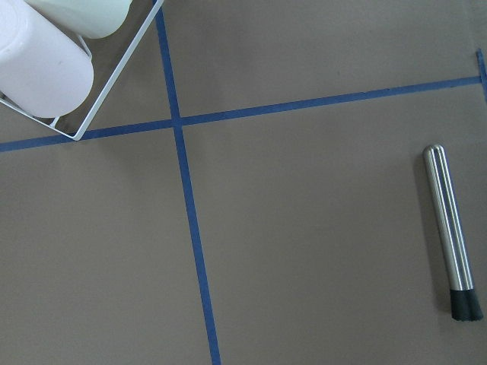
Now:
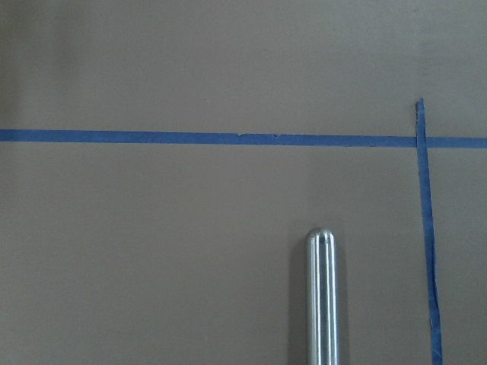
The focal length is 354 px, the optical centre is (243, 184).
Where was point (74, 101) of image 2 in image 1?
[256, 87]
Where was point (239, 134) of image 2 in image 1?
[365, 92]
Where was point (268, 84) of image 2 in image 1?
[377, 54]
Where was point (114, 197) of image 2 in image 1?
[295, 145]
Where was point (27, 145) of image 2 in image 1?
[233, 120]
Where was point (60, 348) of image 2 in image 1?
[283, 245]
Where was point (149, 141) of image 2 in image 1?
[309, 105]
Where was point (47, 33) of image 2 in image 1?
[228, 44]
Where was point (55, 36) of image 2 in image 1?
[234, 45]
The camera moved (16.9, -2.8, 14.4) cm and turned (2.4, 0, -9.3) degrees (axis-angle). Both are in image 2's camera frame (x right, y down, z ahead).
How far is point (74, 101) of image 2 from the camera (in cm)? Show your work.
Match in image 1: (256, 87)
Lens distortion: small
Without the rotation = (256, 87) rotated by (-2.4, 0, 9.3) degrees = (270, 106)
Parallax in x = 270 − 74 = 196 px
Pixels from centre = 270 − 243 = 27 px
Depth = (focal length × move right − pixels from centre × move ahead) ÷ parallax = (354 × 16.9 − 27 × 14.4) ÷ 196 = (5982.6 − 388.8) ÷ 196 = 5593.8 ÷ 196 = 28.5 cm
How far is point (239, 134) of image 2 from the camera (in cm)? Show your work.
Match in image 1: (365, 92)
Lens distortion: small
Without the rotation = (365, 92) rotated by (-2.4, 0, 9.3) degrees = (376, 128)
Parallax in x = 376 − 239 = 137 px
Pixels from centre = 376 − 243 = 133 px
Depth = (focal length × move right − pixels from centre × move ahead) ÷ parallax = (354 × 16.9 − 133 × 14.4) ÷ 137 = (5982.6 − 1915.2) ÷ 137 = 4067.4 ÷ 137 = 29.7 cm
